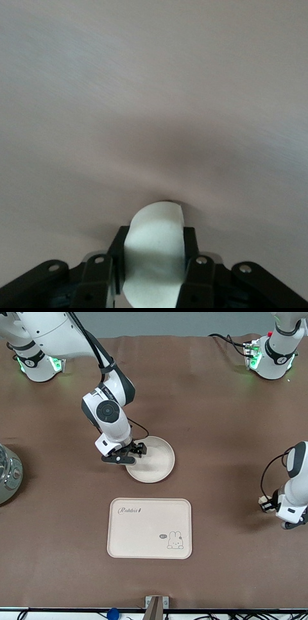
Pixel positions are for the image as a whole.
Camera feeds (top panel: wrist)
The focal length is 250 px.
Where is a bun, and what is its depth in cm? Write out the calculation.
Position in the image: (155, 225)
Endpoints: (124, 254), (185, 254)
Span in the image = 185 - 124 = 61 px
Real span ≈ 3.2 cm
Distance = focal length * real span / span in the image = 250 * 3.2 / 61 = 13.1 cm
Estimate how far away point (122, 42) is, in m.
0.139
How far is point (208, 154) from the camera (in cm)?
15.2
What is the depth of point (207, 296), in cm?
8.7
